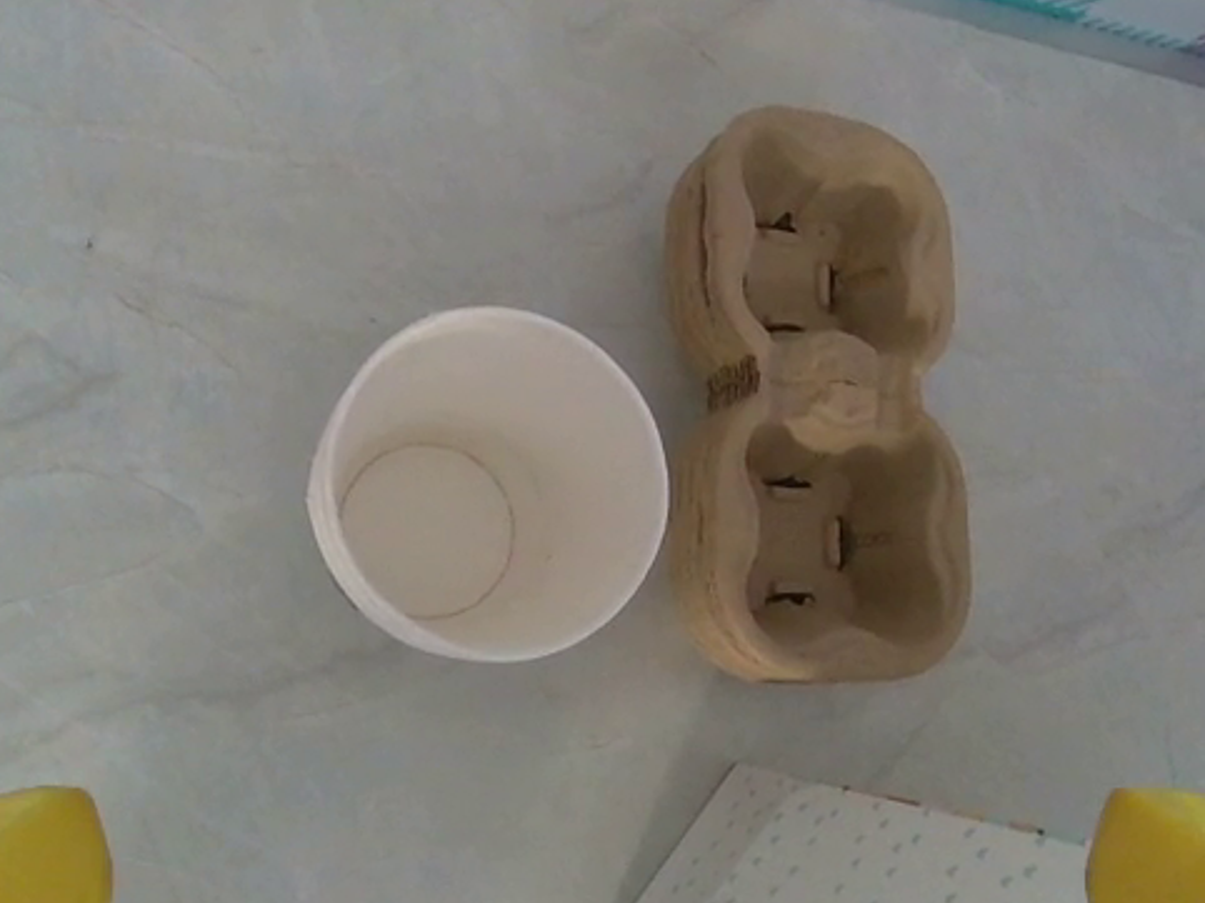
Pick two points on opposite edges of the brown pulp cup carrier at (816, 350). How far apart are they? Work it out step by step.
Actual span ≈ 21.1 cm
Endpoints: (812, 112), (822, 678)
Span in pixels = √((822 − 812)² + (678 − 112)²) = 566 px
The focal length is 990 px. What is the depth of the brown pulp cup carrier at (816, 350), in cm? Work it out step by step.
Depth = focal length × actual span / span in pixels = 990 × 21.1 / 566 = 36.9 cm
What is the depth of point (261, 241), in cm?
37.8
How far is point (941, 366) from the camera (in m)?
0.479
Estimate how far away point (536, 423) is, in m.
0.297
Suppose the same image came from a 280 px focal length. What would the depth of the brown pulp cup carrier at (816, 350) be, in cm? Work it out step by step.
Depth = focal length × actual span / span in pixels = 280 × 21.1 / 566 = 10.4 cm
